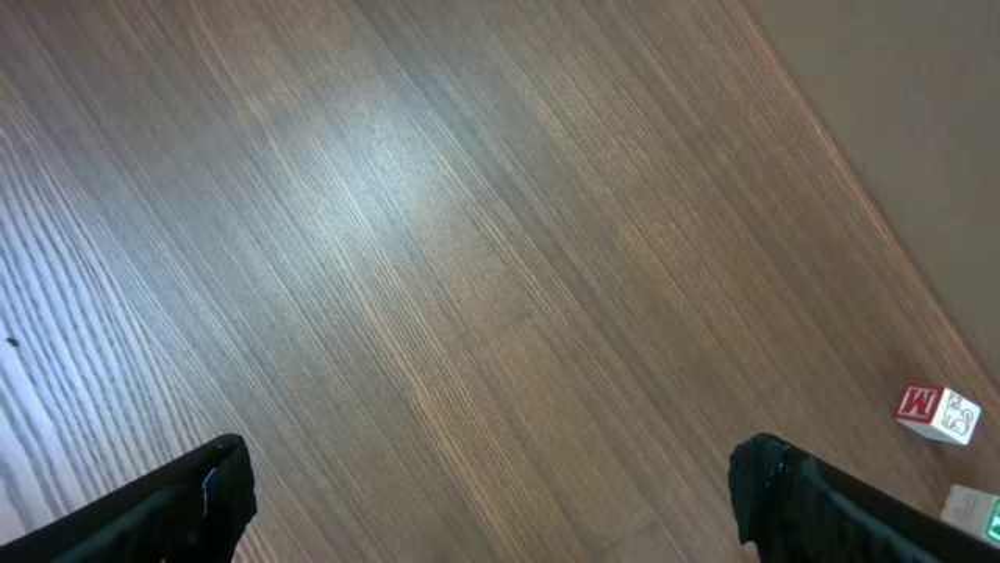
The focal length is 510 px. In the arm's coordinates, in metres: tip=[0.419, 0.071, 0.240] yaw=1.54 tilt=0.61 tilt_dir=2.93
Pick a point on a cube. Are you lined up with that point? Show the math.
Cube: pixel (935, 412)
Where the gripper would land if lowered straight down: (451, 386)
Gap right in the picture ≈ 0.333 m
Gap up in the picture ≈ -0.015 m
Picture right, in the arm's axes = (cos(yaw), sin(yaw)) = (cos(1.54), sin(1.54)) = (0.031, 1.000)
Picture up, in the arm's axes = (-sin(yaw), cos(yaw)) = (-1.000, 0.031)
Move = gap right × picture right + gap up × picture up = 0.333 × (0.031, 1.000) + (-0.015) × (-1.000, 0.031) = (0.025, 0.333) m
New position = tip + move = (0.419, 0.071) + (0.025, 0.333) = (0.444, 0.404) m
Length of the move = √(0.025² + 0.333²) = 0.334 m
Lined up (within 0.02 m)? 0.334 ≥ 0.02, so no
